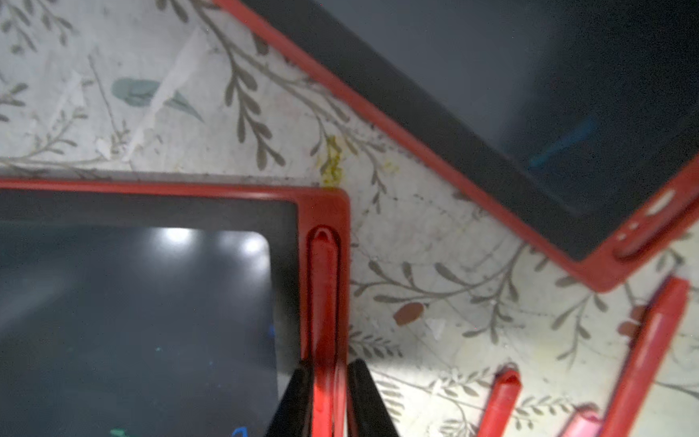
From the viewpoint of this photo, the stylus at x=325, y=302 is 84 mm away.
The picture puts the point at x=130, y=252 at a depth of 80 mm.
Of the point at x=177, y=435 and the point at x=474, y=134, the one in front from the camera's view is the point at x=474, y=134.
The estimated depth of the point at x=454, y=19 from the camera is 63 mm.
The distance from the camera to the point at x=583, y=66 comes out to 67 mm.
The scene depth at the point at x=248, y=259 is 81 mm.
